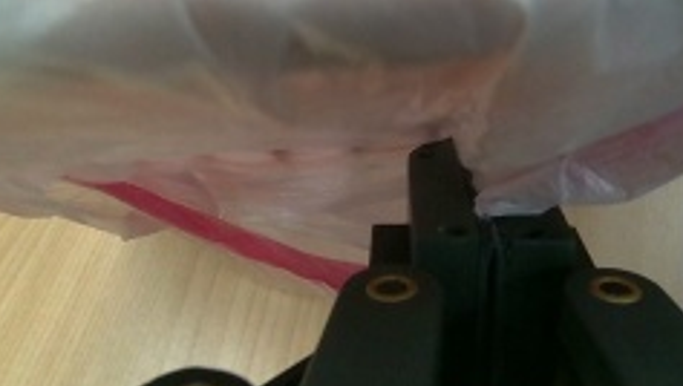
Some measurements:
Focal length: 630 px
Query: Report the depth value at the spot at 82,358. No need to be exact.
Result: 11 inches
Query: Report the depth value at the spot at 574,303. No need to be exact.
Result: 3 inches
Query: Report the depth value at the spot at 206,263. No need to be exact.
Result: 12 inches
